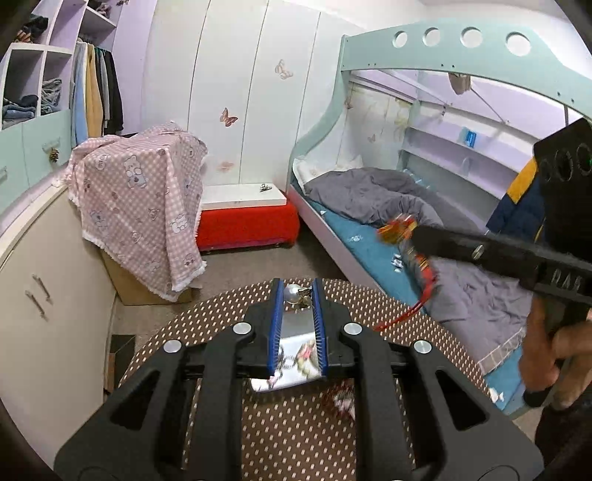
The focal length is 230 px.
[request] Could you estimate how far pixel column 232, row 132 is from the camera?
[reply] The depth is 1.431 meters.
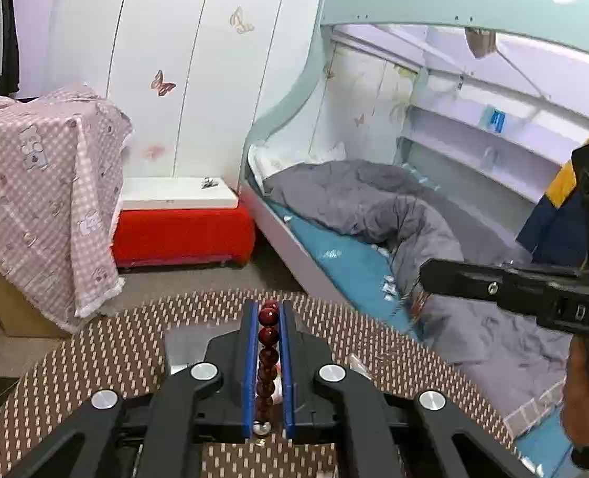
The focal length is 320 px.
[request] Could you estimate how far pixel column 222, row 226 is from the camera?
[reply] The depth is 1.506 meters.
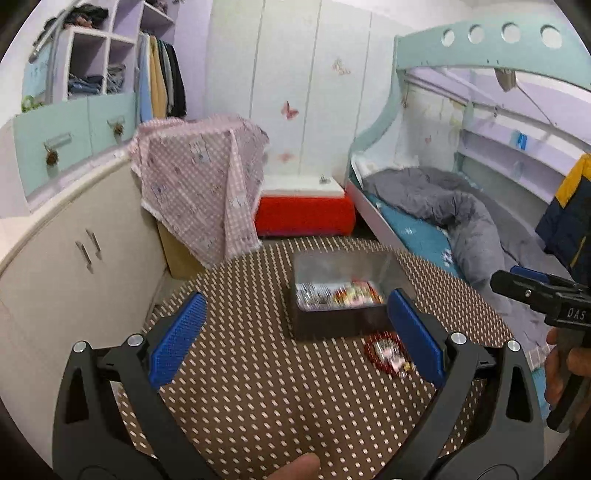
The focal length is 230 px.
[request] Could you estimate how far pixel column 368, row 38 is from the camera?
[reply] The depth is 1.189 meters.
